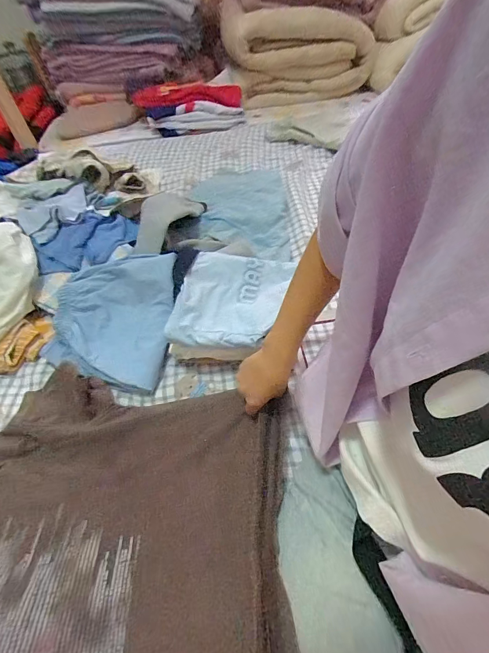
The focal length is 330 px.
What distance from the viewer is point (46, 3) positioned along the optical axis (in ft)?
3.519

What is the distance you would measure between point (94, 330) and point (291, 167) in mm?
679

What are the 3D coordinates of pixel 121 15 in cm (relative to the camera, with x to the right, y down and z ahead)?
(-40.9, -103.2, 108.6)

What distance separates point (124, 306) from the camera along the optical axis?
57.2cm

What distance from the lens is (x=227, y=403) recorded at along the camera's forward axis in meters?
0.471

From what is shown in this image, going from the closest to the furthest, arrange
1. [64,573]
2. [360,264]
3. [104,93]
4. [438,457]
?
[438,457], [360,264], [64,573], [104,93]

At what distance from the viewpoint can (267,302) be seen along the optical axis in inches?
20.23

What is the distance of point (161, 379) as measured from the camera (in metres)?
0.523

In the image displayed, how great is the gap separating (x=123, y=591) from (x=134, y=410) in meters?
0.201

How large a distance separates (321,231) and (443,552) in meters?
0.269

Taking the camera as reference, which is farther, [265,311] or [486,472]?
[265,311]

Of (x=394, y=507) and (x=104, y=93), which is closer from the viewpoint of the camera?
(x=394, y=507)

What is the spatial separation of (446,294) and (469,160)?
2.45 inches

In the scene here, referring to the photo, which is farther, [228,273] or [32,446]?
[228,273]

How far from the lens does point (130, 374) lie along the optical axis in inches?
20.11

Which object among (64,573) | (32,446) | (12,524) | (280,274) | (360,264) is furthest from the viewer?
(280,274)

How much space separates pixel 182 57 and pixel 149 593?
160.7 cm

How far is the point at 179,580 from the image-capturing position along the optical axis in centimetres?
33.9

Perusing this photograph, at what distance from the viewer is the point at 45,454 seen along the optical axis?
1.429ft

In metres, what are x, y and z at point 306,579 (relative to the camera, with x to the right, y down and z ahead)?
(0.055, 0.226, 0.292)

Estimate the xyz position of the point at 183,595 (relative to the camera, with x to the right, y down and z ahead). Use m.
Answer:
(-0.061, 0.269, 0.328)

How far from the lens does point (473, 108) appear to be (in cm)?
14.5

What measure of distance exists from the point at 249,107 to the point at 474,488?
133.0cm
